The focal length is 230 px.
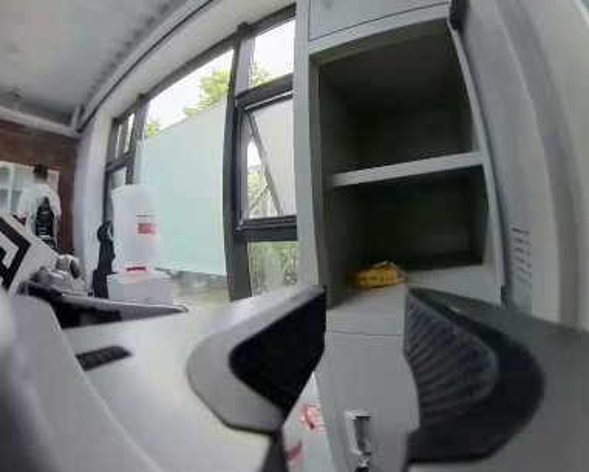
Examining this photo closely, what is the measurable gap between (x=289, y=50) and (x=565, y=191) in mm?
1649

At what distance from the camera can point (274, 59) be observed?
1307 mm

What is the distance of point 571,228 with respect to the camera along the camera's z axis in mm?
82

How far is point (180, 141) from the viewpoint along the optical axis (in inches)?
74.56

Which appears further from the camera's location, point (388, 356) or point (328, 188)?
point (328, 188)

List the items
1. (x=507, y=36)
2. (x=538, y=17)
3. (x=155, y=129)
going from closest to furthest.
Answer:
(x=538, y=17) < (x=507, y=36) < (x=155, y=129)

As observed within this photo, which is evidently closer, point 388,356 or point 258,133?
point 388,356

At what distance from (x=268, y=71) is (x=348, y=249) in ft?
4.747

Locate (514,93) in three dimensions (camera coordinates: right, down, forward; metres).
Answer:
(0.163, -0.102, 0.102)

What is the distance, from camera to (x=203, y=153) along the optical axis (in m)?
1.704

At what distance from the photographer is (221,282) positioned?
170.0 cm

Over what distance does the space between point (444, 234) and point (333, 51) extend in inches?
21.76

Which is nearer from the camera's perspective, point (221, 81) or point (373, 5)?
point (373, 5)

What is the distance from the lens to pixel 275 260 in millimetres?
1415

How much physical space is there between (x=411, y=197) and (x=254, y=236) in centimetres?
94.3

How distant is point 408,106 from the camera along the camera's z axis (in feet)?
1.746

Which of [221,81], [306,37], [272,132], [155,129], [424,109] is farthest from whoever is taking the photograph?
[155,129]

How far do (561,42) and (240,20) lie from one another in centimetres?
202.7

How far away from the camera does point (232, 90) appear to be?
4.465 ft

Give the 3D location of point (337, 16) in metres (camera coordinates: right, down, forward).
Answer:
(0.050, -0.372, 0.286)

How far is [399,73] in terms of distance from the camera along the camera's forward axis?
381 mm

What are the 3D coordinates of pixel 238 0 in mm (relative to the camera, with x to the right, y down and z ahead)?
(-505, -1513, 1125)

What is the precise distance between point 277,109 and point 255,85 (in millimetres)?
210
